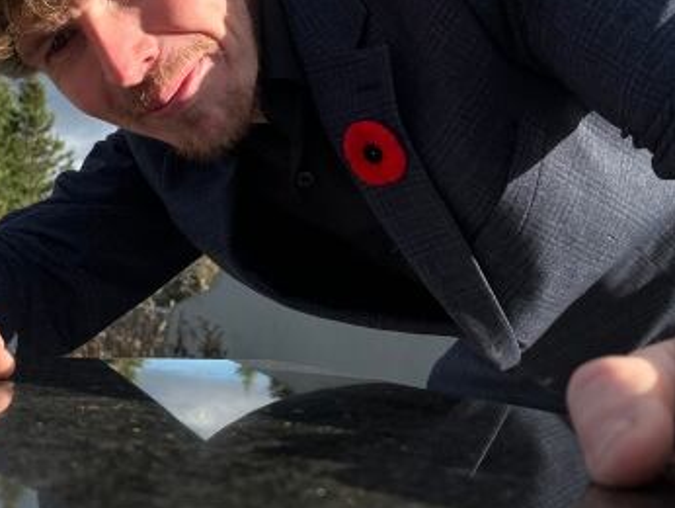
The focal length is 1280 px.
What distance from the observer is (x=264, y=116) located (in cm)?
236

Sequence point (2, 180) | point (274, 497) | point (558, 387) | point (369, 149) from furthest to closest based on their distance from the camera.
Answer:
point (2, 180) → point (558, 387) → point (369, 149) → point (274, 497)

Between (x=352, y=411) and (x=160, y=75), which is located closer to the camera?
(x=352, y=411)

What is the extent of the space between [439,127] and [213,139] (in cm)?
48

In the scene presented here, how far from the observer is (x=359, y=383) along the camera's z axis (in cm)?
182

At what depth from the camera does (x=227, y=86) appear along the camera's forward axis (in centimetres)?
227

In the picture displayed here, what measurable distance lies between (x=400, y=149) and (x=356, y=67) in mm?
159

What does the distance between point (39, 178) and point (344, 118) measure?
35.3 meters

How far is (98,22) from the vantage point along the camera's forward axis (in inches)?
87.4

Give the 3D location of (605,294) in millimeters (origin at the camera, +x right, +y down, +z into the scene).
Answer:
(494, 72, 2419)

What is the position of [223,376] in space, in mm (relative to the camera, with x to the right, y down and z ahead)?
(-170, 180, 1900)

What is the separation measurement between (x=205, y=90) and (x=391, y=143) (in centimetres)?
40

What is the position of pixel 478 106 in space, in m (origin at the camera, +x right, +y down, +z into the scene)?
(0.23, -0.24, 2.09)

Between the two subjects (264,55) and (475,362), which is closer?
(264,55)

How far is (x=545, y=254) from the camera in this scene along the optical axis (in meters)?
2.22

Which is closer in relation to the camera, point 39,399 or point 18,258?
point 39,399

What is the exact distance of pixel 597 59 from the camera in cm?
167

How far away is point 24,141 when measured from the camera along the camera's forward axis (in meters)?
36.8

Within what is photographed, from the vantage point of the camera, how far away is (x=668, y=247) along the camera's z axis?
2425 millimetres

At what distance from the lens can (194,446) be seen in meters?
1.06

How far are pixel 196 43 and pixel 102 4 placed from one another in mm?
181

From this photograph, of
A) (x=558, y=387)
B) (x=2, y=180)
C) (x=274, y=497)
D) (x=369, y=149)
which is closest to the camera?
(x=274, y=497)

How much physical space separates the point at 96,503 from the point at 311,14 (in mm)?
1472
